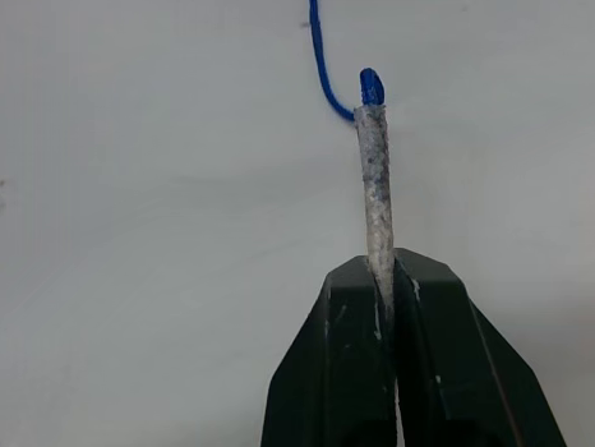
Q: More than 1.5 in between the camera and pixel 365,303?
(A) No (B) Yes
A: (B)
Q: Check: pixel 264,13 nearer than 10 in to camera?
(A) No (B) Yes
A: (B)
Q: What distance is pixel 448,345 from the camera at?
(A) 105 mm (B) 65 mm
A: (B)
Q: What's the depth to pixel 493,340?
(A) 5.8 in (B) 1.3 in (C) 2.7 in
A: (C)
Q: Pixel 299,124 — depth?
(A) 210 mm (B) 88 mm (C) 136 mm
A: (C)
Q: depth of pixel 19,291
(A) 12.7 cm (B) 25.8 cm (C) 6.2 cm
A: (A)
